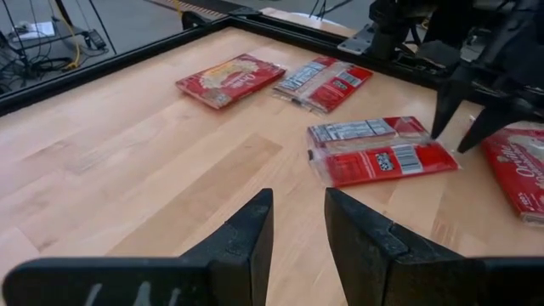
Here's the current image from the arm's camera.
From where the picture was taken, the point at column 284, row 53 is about 0.559 metres away.
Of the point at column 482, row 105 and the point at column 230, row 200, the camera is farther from the point at column 482, row 105.
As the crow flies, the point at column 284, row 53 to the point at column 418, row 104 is 0.274 metres.
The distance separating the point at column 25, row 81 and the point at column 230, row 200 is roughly 2.661 metres.
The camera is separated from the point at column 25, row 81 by 2.088 metres.
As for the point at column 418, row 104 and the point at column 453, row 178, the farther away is the point at column 418, row 104.
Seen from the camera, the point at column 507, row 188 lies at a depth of 0.301 metres.
